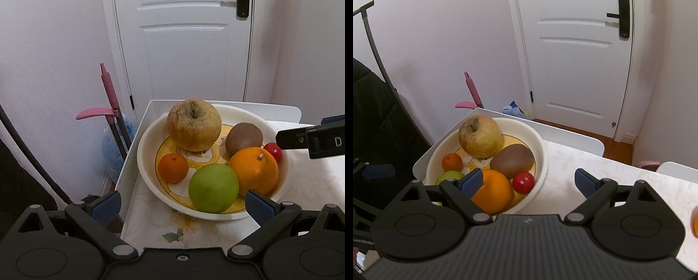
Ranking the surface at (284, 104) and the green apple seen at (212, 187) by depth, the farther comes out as the surface at (284, 104).
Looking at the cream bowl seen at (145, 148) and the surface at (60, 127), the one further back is the surface at (60, 127).
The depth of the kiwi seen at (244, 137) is 25.2 cm.
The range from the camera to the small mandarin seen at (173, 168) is 23.0 cm.
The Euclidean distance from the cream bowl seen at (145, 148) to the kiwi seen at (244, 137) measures 12.9 cm.
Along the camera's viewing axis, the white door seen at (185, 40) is 105.3 cm out.
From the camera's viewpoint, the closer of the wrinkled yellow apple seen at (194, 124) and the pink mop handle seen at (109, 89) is the wrinkled yellow apple.
